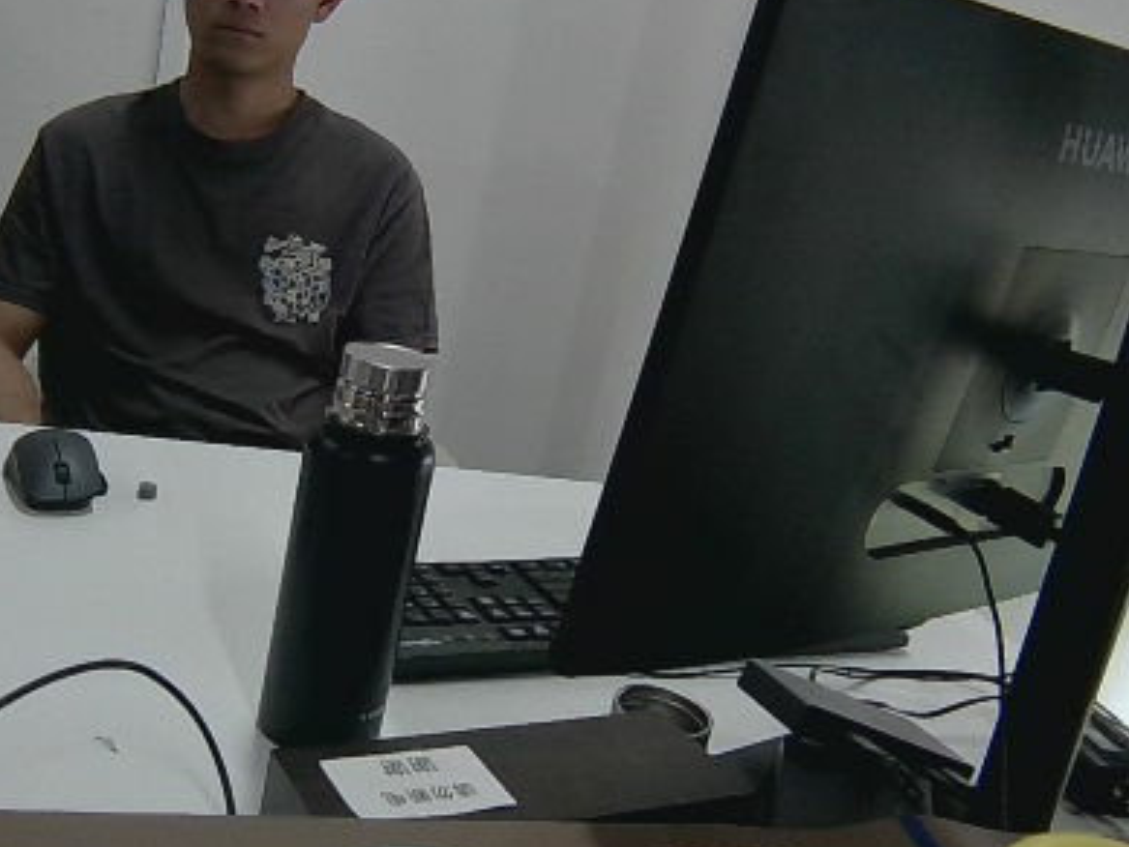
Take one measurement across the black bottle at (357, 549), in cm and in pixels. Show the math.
True span ≈ 6.5 cm
Endpoints: (290, 536), (410, 560)
Span in pixels = √((410 − 290)² + (560 − 536)²) = 122 px
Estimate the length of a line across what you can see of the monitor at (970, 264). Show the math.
True span ≈ 32.0 cm
Endpoints: (849, 647), (1046, 25)
Span in pixels = √((1046 − 849)² + (647 − 25)²) = 652 px
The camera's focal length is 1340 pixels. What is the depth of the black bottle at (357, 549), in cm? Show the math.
Depth = focal length × true span ÷ span in pixels = 1340 × 6.5 ÷ 122 = 71.4 cm
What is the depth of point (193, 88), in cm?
150.5
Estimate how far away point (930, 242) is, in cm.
59.6
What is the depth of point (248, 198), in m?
1.502
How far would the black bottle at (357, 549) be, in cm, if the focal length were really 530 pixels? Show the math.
Depth = focal length × true span ÷ span in pixels = 530 × 6.5 ÷ 122 = 28.2 cm
